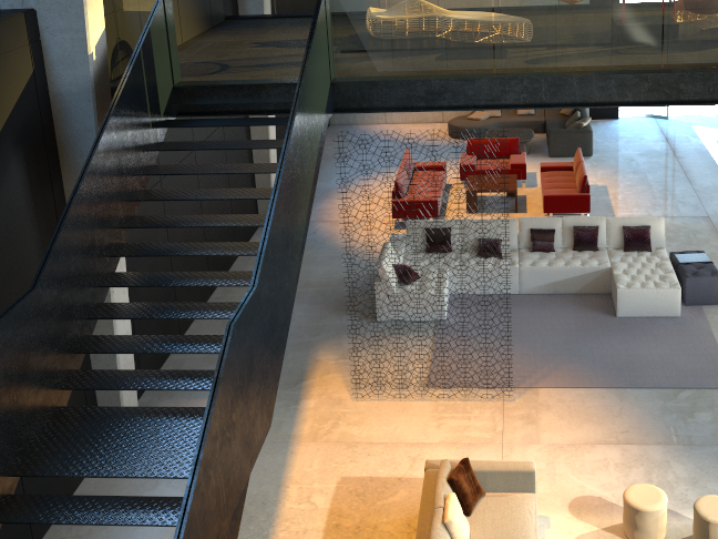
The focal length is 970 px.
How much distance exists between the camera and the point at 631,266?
13685 mm

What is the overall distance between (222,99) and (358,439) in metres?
4.01

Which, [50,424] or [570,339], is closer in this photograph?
[50,424]

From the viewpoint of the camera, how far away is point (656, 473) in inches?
394

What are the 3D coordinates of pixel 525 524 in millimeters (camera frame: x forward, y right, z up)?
(8862, 1484, -2230)

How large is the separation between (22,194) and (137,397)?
367cm

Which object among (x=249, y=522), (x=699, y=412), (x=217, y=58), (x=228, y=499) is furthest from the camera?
(x=217, y=58)

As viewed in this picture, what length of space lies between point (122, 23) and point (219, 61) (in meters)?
11.2

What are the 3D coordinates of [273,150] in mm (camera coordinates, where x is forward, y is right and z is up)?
(17026, -1500, 2088)

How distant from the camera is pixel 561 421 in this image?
1099 centimetres

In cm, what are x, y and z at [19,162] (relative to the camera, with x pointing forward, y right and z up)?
(917, -313, 100)

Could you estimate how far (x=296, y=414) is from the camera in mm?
11597

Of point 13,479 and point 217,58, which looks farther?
point 217,58

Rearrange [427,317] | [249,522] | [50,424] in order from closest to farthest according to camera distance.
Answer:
[50,424] → [249,522] → [427,317]

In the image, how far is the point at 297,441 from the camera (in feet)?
36.3

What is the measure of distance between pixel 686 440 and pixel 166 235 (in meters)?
6.88

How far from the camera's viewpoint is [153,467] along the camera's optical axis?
24.2 feet

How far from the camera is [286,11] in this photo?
1193 inches

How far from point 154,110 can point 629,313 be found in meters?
6.91

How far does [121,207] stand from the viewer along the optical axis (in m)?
9.28

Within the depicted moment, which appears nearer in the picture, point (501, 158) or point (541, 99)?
point (541, 99)

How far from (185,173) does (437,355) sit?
447 centimetres

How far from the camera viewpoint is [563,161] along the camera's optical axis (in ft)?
65.0
